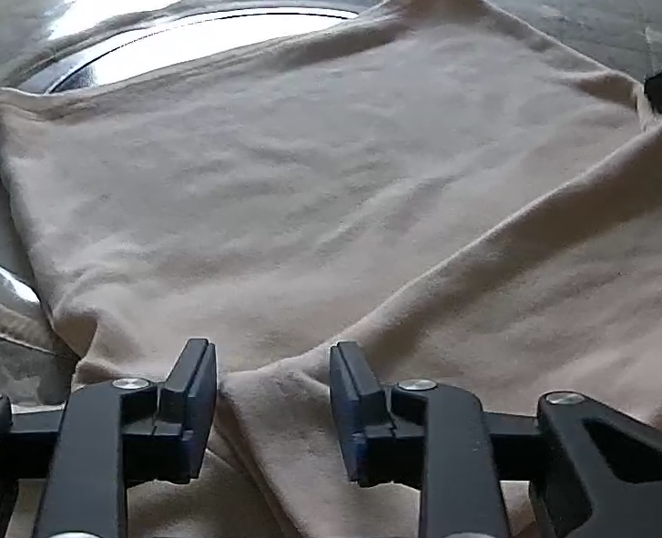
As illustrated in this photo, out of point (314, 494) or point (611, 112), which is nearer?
point (314, 494)

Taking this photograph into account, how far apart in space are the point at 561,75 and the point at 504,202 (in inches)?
4.51

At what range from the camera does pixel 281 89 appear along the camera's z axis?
12.84 inches

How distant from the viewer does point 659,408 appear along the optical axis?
0.537 ft

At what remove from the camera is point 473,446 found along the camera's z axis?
91 mm

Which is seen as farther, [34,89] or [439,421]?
[34,89]

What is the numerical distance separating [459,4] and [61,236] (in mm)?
272

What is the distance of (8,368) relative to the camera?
0.649 feet

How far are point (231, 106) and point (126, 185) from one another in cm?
7.3

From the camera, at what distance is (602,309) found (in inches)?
7.99

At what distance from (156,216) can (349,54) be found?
159mm

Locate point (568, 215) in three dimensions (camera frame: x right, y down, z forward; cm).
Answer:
(8.3, -1.7, 22.6)

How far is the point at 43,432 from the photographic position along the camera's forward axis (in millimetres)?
95

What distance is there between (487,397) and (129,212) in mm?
154

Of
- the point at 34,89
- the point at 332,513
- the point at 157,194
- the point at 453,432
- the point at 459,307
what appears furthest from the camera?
the point at 34,89

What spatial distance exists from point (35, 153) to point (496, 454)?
0.26 meters

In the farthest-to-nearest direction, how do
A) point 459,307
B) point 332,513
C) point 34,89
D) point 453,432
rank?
point 34,89, point 459,307, point 332,513, point 453,432

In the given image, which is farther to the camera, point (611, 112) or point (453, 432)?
point (611, 112)

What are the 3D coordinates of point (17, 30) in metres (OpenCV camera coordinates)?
(-0.214, -0.161, 0.408)

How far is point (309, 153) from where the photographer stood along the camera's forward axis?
0.933ft

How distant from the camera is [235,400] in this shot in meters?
0.16

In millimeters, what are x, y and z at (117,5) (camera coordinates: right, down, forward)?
(-148, -183, 432)

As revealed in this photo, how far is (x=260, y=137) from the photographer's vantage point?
0.963 ft
